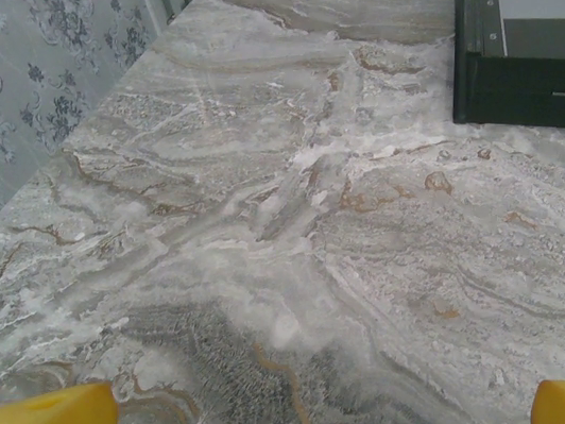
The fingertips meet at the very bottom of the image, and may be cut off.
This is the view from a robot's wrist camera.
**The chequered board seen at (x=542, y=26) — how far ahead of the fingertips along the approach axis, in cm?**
About 18.1 cm.

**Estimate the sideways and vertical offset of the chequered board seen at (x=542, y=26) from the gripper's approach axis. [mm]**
Go 117 mm to the right and 85 mm up.

